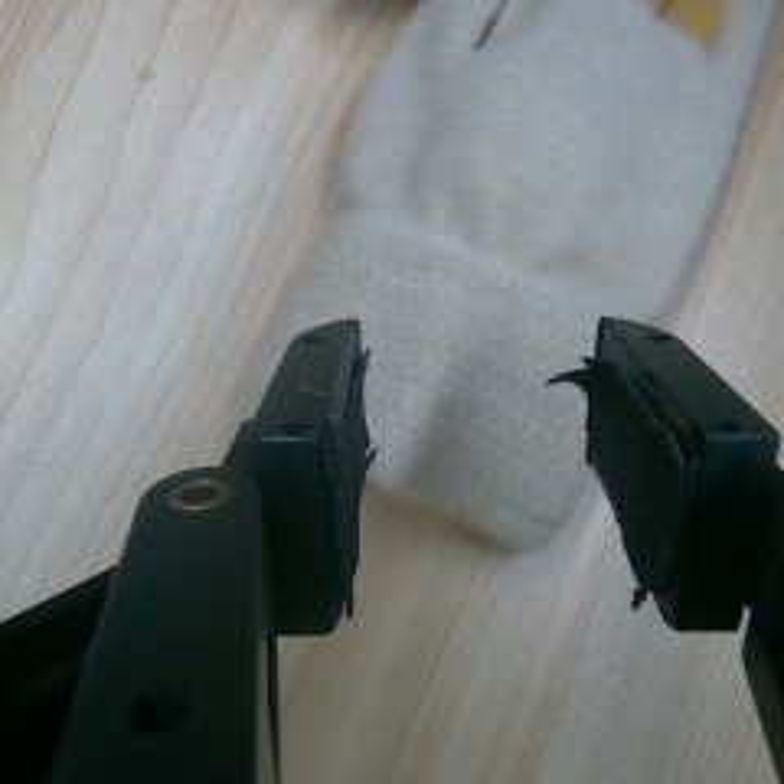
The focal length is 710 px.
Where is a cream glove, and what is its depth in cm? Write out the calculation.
Position in the image: (550, 115)
Edge pixels: (341, 161), (681, 288)
Size in the image = √((681 - 341)² + (288 - 161)²) = 363 px
Real size ≈ 8.3 cm
Distance from the camera = focal length · real size / size in the image = 710 · 8.3 / 363 = 16.2 cm
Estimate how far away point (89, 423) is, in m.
0.154
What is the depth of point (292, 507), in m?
0.080
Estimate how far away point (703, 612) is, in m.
0.084
